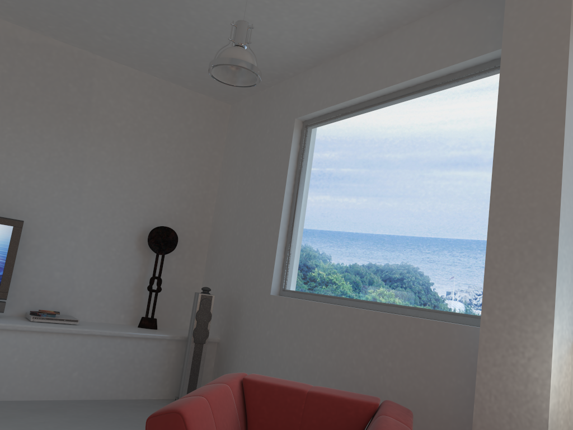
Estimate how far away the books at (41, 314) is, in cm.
479.8
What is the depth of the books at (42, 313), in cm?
480.2
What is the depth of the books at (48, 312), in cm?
482.9
